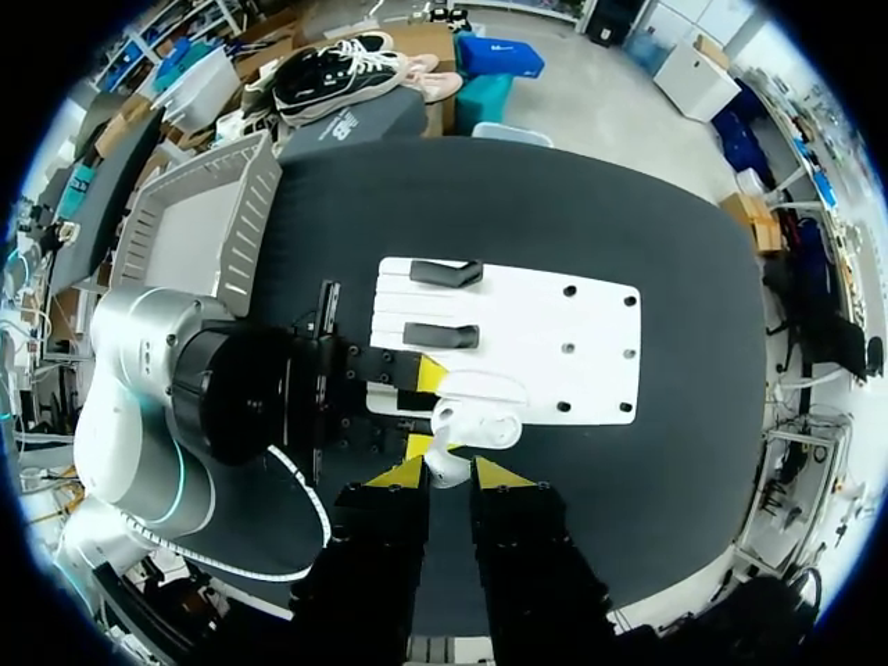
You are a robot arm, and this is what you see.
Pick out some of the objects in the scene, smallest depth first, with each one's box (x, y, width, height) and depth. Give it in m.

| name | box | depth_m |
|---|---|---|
| white mounting board | [368, 258, 274, 167] | 0.288 |
| gray shoe box | [278, 86, 149, 78] | 0.448 |
| white plastic bin | [472, 122, 82, 26] | 0.869 |

